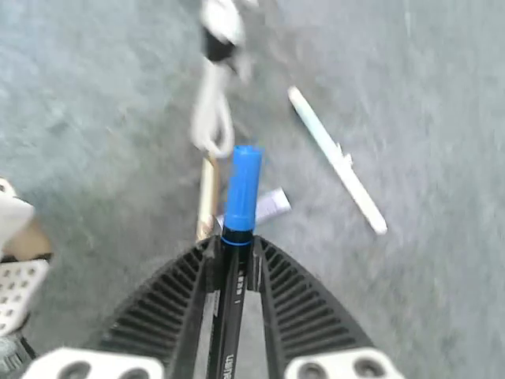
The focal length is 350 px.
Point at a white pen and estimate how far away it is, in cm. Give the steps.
Location: (335, 158)
Edge pixels: (293, 87), (386, 231)
Apparent size = sqrt((386 - 293)^2 + (231 - 87)^2) = 171 px
True size: about 15.8 cm
Depth = focal length * true size / apparent size = 350 * 15.8 / 171 = 32.3 cm
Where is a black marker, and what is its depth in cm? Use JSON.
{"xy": [242, 185], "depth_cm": 12.7}
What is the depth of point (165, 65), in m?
0.324
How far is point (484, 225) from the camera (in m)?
0.339
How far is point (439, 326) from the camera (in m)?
0.315
